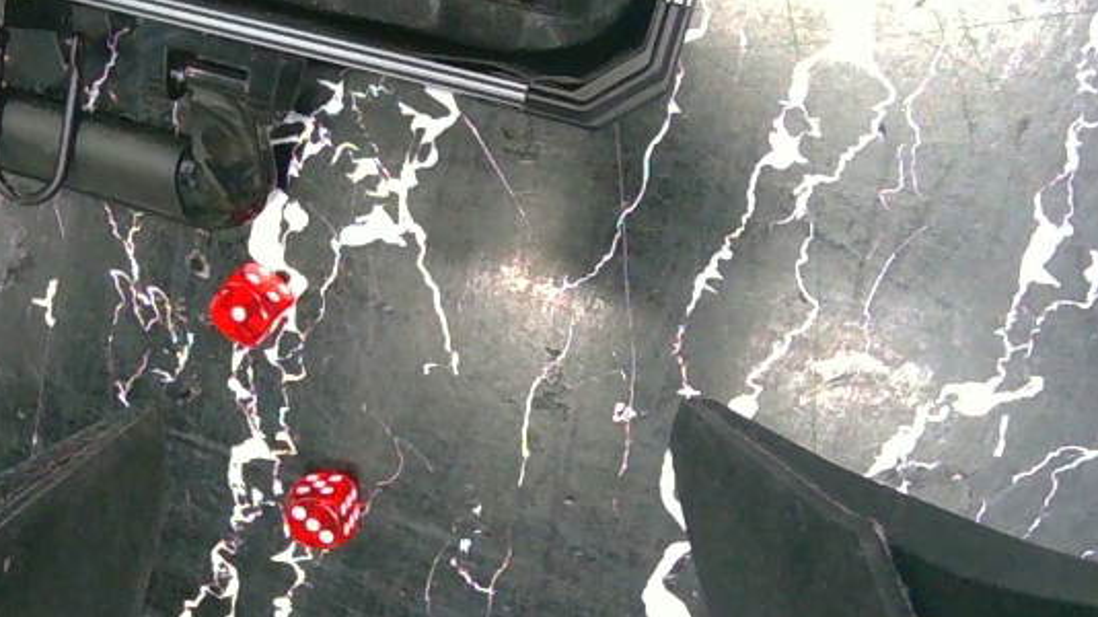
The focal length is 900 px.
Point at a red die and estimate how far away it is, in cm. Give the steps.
Pixel: (253, 301)
Edges: (227, 333), (274, 274)
Span in the image = √((274 − 227)² + (333 − 274)²) = 75 px
Actual span ≈ 2.2 cm
Distance from the camera = focal length × actual span / span in the image = 900 × 2.2 / 75 = 26.4 cm
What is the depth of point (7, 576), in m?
0.09
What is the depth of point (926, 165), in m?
0.21
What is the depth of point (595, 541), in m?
0.26
